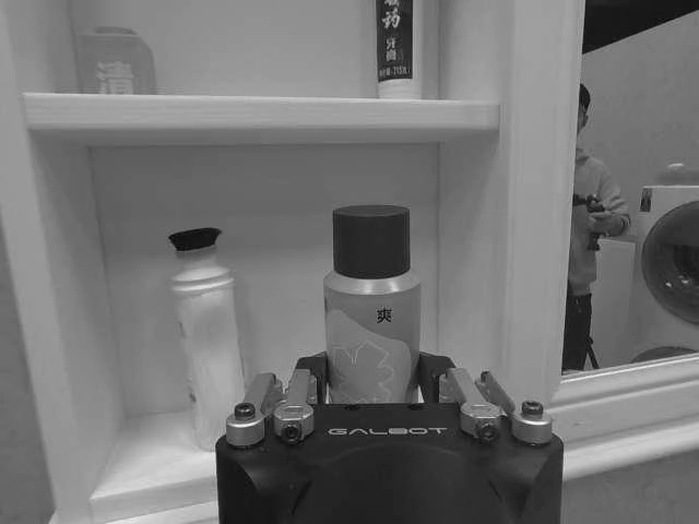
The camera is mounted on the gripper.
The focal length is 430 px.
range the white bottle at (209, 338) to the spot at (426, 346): 200 mm
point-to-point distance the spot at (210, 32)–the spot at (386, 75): 126 mm
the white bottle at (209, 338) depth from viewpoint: 274 mm
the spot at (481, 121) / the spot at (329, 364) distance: 182 mm
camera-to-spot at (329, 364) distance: 188 mm
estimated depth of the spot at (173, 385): 340 mm
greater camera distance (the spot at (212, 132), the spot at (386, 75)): the spot at (386, 75)
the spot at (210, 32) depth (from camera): 293 mm
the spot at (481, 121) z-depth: 270 mm
